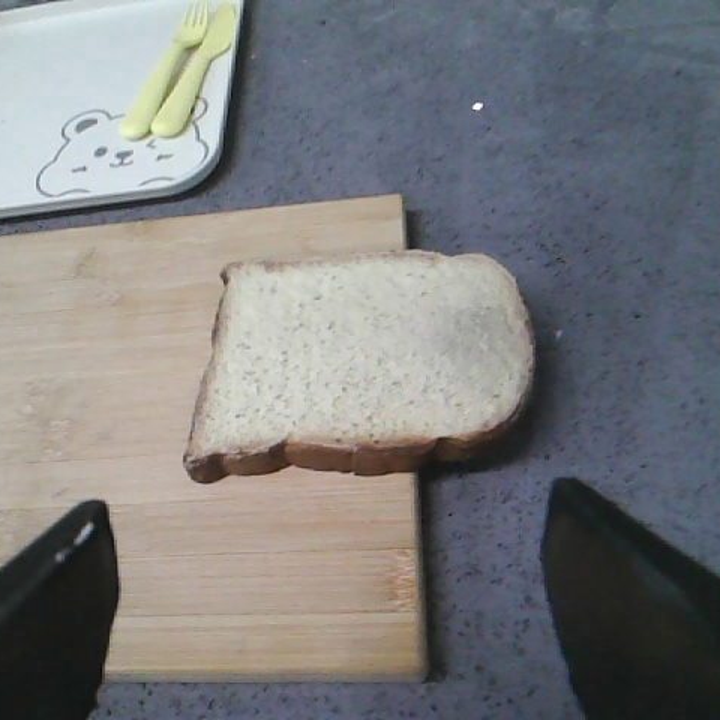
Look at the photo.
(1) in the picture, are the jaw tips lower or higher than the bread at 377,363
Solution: lower
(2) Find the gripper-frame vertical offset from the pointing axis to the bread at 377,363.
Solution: down 4 cm
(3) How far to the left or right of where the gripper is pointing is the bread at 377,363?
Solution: right 2 cm
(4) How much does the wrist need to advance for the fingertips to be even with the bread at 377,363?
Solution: 18 cm
